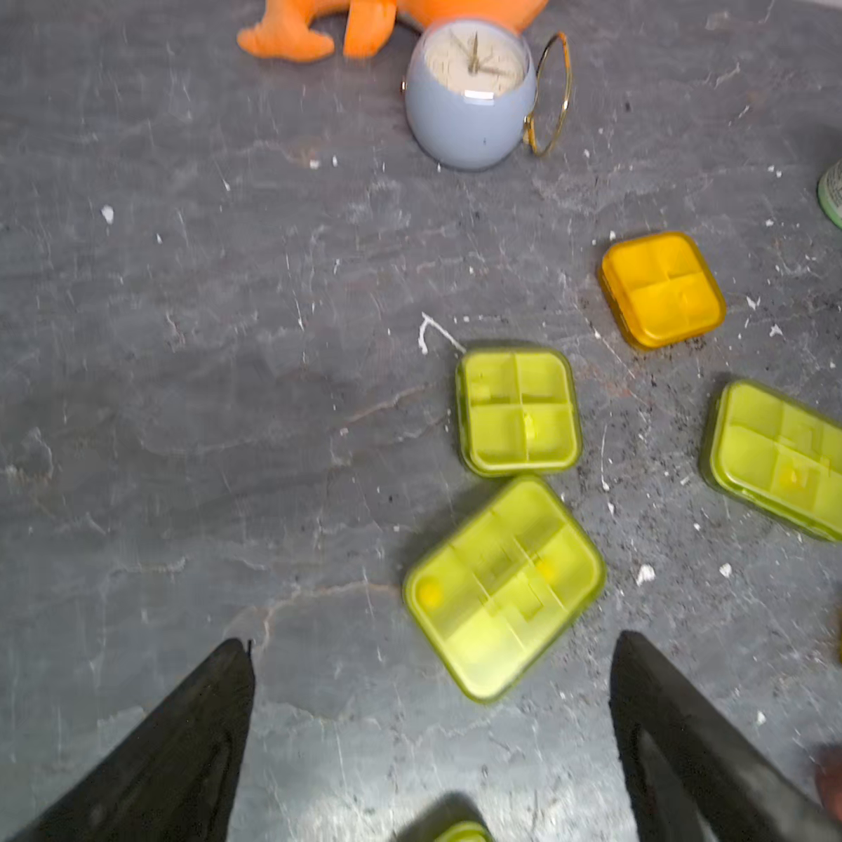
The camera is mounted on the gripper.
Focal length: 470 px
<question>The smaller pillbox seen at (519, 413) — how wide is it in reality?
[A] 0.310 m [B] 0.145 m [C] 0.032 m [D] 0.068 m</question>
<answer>D</answer>
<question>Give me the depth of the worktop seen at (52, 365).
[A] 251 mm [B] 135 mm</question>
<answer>A</answer>
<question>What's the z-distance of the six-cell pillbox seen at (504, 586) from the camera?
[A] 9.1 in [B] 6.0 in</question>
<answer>A</answer>
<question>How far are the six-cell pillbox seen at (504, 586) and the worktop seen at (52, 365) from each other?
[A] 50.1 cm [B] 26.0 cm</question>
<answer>B</answer>
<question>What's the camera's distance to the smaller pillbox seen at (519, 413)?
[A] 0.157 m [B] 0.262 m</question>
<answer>B</answer>
